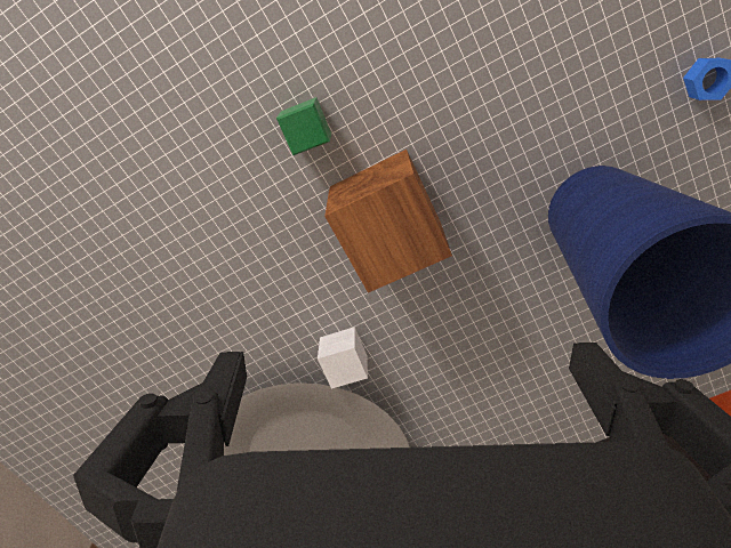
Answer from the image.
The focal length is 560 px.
Prompt: What is the Euclidean distance between the cup at column 663, row 284 and the block at column 386, row 222? (Unit: cm)
Response: 14.4 centimeters.

Prompt: In terms of distance to the camera, which is greater: the point at column 608, row 252 or the block at column 386, row 222?
Response: The block at column 386, row 222.

Prompt: Determine the distance from the cube at column 304, row 126 to the point at column 251, row 127. (Unit: cm)
Response: 3.7 centimeters.

Prompt: How far away from the viewer does the cube at column 304, row 126 sit? (Unit: cm)
Response: 27.9 centimeters.

Prompt: What is the distance between the camera and the cup at column 663, row 284? (Unit: cm)
Response: 28.3 centimeters.

Prompt: How far do you reckon the nut at column 700, row 72 is from the point at column 608, row 252? (Unit: cm)
Response: 12.4 centimeters.

Prompt: Camera distance of the nut at column 700, row 72? (Unit: cm)
Response: 27.8 centimeters.

Prompt: Less than 74 centimeters between the lens and the point at column 251, row 127?
Response: Yes.

